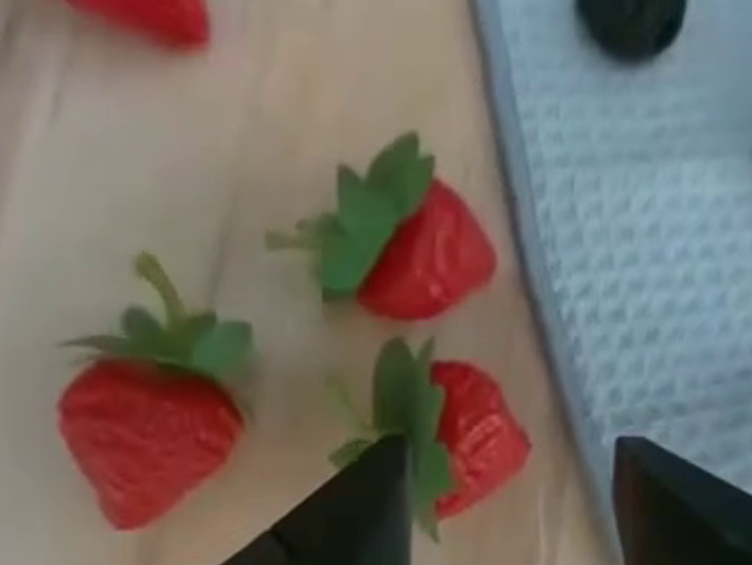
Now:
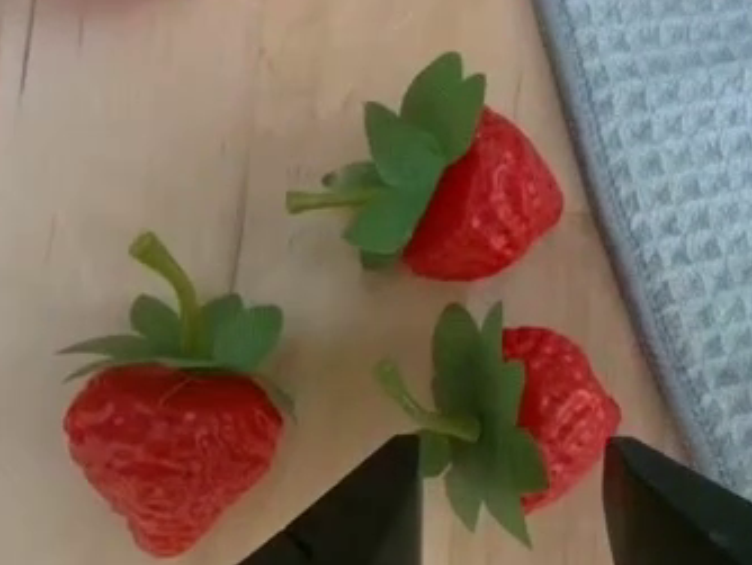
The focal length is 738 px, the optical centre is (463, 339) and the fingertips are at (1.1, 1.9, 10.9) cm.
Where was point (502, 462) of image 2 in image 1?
[421, 470]
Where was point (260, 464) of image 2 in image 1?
[219, 457]
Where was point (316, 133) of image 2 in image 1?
[294, 187]
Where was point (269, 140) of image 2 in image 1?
[254, 188]
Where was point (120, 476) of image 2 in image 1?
[100, 451]
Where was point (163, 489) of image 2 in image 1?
[136, 466]
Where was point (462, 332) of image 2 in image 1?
[400, 361]
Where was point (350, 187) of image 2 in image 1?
[317, 233]
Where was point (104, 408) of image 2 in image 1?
[94, 391]
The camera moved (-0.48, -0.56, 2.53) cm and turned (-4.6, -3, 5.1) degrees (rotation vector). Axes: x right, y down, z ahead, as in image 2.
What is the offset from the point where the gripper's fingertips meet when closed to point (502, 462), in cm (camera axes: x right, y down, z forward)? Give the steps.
Match in image 1: (421, 470)
Lens distortion: small
Corrected for the turn = (421, 470) rotated by (4.6, 3, -5.1) degrees = (469, 411)
Shift in y = 411 - 462 = -51 px
Pixels from centre = 411 - 339 = 72 px
Depth = (focal length · move down - pixels from centre · move ahead) / shift = (738 · (-0.56) - 72 · 2.53) / (-51) = (-413.28 - 182.16) / (-51) = -595.44 / (-51) = 11.7 cm
Right of the camera = (x - centre x) · depth / focal length = (502 - 463) · 11.7 / 738 = 0.6 cm
Down from the camera = (y - centre y) · depth / focal length = (462 - 339) · 11.7 / 738 = 1.9 cm
From the fingertips = (right, down, depth) - fingertips = (0.6, 1.9, 11.7) - (1.1, 1.9, 10.9) = (-0.5, 0.0, 0.8) cm
Between the fingers? maybe
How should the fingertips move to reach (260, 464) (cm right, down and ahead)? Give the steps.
Match in image 1: (219, 457)
Lens distortion: small
Corrected for the turn = (219, 457) rotated by (4.6, 3, -5.1) degrees = (272, 415)
Shift in y = 415 - 464 = -49 px
Pixels from centre = 415 - 339 = 76 px
Depth = (focal length · move down - pixels from centre · move ahead) / shift = (738 · (-0.56) - 76 · 2.53) / (-49) = (-413.28 - 192.28) / (-49) = -605.56 / (-49) = 12.4 cm
Right of the camera = (x - centre x) · depth / focal length = (260 - 463) · 12.4 / 738 = -3.4 cm
Down from the camera = (y - centre y) · depth / focal length = (464 - 339) · 12.4 / 738 = 2.1 cm
From the fingertips = (right, down, depth) - fingertips = (-3.4, 2.1, 12.4) - (1.1, 1.9, 10.9) = (-4.5, 0.2, 1.5) cm
Between the fingers? maybe
